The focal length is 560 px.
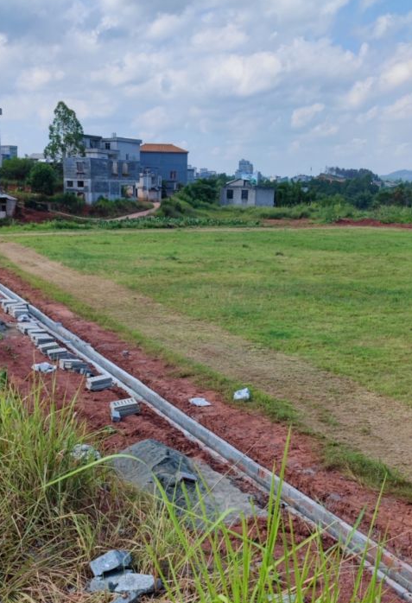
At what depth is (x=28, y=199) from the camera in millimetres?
39244

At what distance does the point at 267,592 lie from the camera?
8.02ft

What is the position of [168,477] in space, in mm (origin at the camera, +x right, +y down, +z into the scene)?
(-288, 1352, 4327)

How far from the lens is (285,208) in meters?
43.7

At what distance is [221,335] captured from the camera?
9031mm

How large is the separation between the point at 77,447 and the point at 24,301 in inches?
312

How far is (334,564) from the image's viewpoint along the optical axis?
2.72 m

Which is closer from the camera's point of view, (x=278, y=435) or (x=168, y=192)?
(x=278, y=435)

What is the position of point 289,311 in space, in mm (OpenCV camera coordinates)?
(1586, 186, 10801)

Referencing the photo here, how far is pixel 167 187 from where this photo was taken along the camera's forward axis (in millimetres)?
62925

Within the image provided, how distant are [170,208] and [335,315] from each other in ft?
114

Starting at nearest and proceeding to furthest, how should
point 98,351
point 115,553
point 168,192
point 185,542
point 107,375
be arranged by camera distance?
point 185,542
point 115,553
point 107,375
point 98,351
point 168,192

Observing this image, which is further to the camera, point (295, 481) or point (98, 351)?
point (98, 351)

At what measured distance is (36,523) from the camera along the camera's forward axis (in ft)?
10.2

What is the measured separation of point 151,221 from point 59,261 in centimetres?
1834

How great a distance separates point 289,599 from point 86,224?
33146 millimetres

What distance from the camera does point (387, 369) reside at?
7464 millimetres

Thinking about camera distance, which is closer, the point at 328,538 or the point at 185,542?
the point at 185,542

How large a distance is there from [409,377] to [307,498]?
347 centimetres

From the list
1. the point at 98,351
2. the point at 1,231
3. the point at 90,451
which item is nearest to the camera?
the point at 90,451

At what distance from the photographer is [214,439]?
5315mm

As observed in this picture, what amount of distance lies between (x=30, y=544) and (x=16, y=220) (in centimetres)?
3312

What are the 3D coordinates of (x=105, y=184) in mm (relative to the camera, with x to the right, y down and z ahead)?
(-8313, -9707, 46303)
